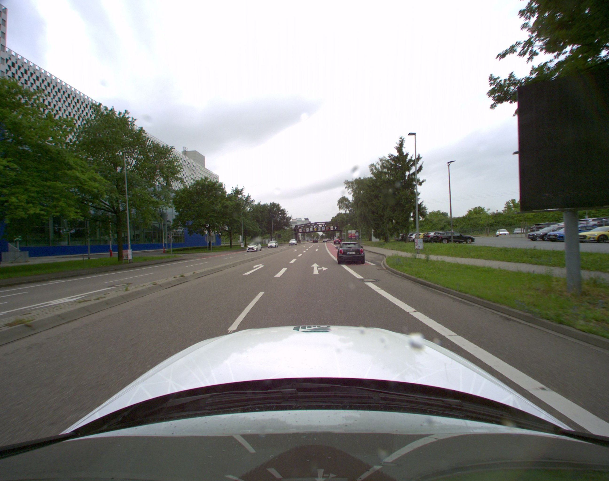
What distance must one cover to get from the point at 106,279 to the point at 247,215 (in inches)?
1770

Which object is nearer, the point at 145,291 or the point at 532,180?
the point at 532,180

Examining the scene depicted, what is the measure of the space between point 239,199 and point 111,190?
33.0 m

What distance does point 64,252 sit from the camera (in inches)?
1485

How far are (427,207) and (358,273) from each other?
76.6ft

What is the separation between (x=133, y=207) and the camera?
24.7 meters

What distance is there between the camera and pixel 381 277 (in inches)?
360

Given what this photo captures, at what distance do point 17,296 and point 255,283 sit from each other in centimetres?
813

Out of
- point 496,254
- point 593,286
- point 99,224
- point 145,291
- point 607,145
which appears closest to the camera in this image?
point 607,145

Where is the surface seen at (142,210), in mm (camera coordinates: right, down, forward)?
(-16617, -2801, 22841)

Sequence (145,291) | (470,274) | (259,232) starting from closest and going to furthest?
(145,291) → (470,274) → (259,232)

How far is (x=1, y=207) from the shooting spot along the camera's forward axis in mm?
13262

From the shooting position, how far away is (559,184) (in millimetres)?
4813

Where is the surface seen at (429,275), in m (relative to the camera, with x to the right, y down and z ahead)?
(4.34, 1.29, 8.18)

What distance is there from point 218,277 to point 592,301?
10737mm

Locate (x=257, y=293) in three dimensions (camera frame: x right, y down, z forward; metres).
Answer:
(-1.45, 1.53, 6.50)

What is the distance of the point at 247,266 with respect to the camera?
1365cm

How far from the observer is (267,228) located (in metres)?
78.2

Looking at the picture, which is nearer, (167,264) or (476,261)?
(476,261)

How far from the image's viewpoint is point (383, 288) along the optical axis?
22.8ft

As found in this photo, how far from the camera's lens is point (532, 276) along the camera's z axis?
7.21 m

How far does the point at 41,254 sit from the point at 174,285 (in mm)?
44611

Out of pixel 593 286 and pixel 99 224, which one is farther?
pixel 99 224
